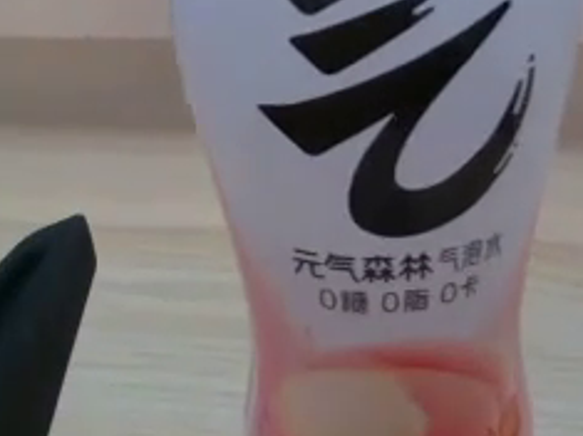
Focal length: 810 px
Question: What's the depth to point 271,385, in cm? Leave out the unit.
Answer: 15

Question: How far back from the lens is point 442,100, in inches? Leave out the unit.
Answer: 4

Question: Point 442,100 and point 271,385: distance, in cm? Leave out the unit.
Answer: 7

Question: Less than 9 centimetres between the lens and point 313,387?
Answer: Nope

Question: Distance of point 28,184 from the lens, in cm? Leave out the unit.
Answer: 38

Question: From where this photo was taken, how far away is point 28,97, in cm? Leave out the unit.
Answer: 47

